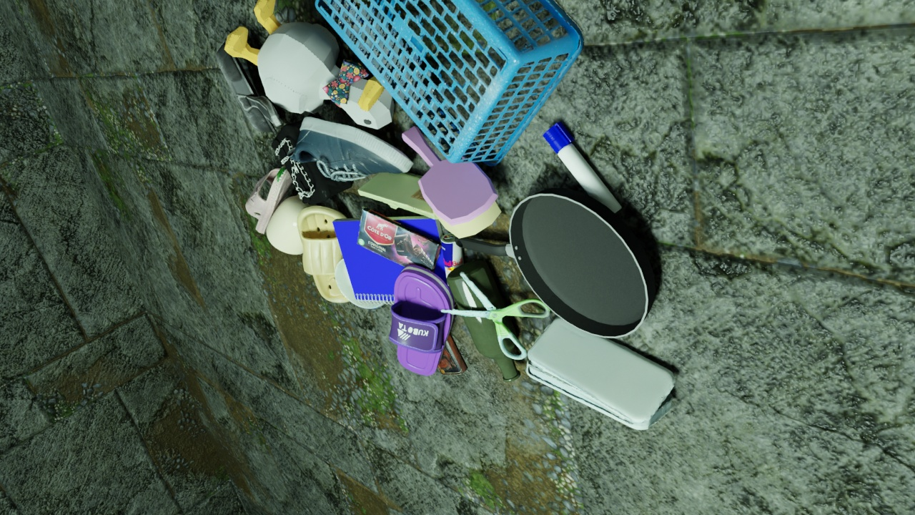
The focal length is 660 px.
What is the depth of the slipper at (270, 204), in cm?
139.3
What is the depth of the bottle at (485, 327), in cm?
107.4
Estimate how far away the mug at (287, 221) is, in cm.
135.2
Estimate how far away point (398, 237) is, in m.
1.113
